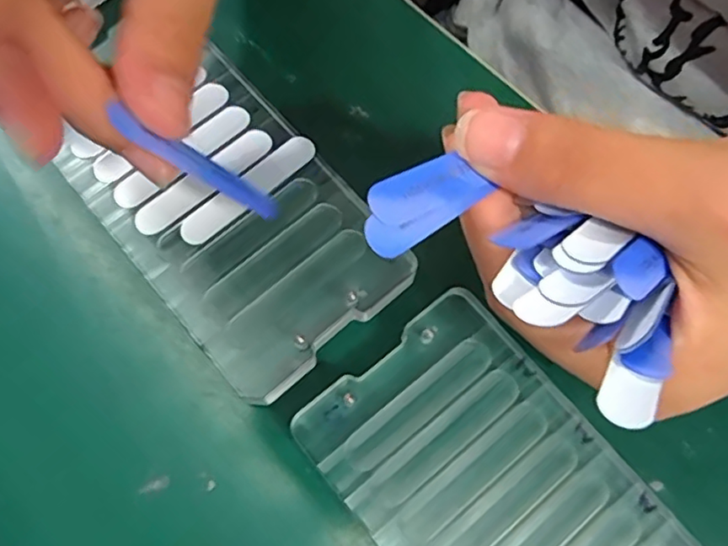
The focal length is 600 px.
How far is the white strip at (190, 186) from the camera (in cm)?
19.5
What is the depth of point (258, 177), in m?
0.193
